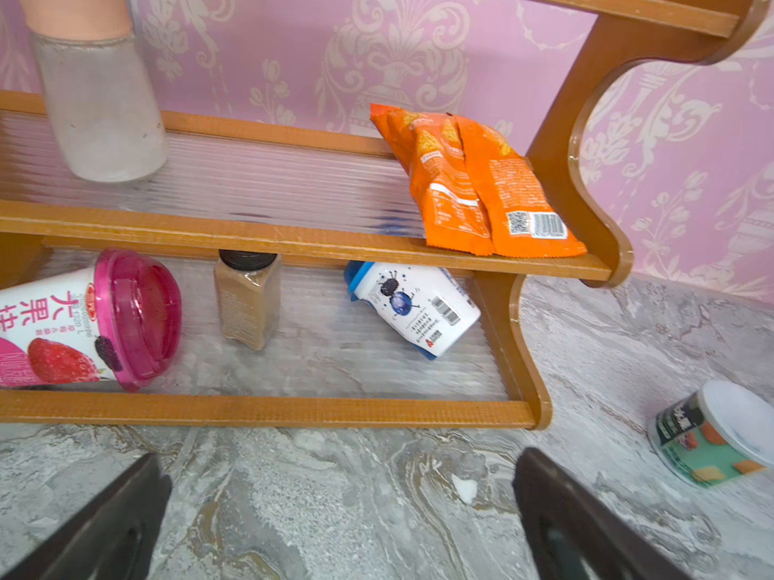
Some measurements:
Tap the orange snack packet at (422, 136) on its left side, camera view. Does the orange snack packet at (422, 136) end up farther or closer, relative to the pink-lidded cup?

farther

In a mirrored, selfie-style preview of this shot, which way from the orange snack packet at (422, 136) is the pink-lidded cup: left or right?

right

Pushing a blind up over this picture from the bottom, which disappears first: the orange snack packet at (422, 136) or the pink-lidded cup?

the pink-lidded cup

